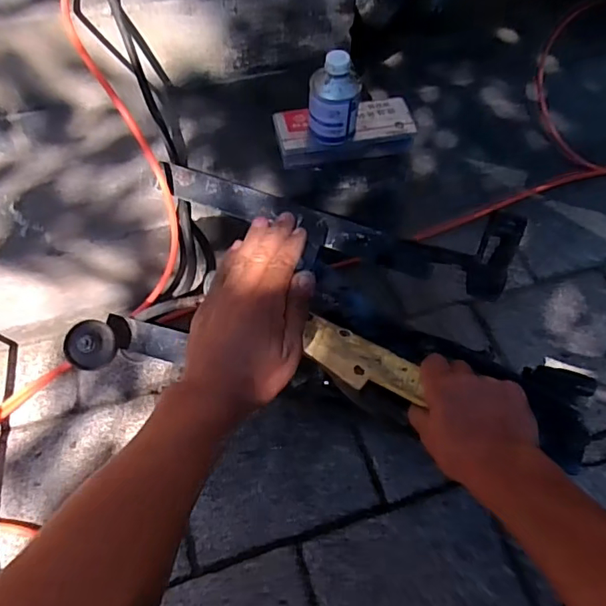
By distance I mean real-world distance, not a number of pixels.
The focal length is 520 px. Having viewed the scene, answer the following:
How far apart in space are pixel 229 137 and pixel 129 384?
0.385 metres

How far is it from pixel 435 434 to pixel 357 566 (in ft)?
0.835

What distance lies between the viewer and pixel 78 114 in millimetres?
753

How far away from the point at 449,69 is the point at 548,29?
19.9cm

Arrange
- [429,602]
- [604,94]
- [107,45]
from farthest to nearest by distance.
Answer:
[604,94] > [107,45] > [429,602]

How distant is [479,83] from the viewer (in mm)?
1087

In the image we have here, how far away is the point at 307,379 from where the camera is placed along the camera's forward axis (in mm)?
627

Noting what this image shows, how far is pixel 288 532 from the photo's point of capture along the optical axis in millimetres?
646

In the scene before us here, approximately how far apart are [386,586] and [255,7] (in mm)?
778

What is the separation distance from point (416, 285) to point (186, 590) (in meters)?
0.545

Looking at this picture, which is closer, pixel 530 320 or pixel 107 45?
pixel 107 45

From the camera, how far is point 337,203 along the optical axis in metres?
0.728

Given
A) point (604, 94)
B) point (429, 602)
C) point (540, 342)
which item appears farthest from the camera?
point (604, 94)

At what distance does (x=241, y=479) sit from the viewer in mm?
662

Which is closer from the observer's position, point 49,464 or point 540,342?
point 49,464

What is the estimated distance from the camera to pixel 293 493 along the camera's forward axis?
26.15 inches

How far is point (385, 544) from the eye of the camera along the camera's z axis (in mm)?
632

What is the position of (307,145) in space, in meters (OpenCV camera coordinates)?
(0.006, -0.209, 0.692)

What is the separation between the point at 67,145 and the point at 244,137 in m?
0.246

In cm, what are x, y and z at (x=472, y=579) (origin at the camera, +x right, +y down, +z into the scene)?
(21.3, 34.8, 65.4)

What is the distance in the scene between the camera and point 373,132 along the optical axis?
708 mm

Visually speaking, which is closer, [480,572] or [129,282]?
[480,572]

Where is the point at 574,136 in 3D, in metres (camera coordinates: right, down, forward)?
(0.539, -0.330, 1.030)
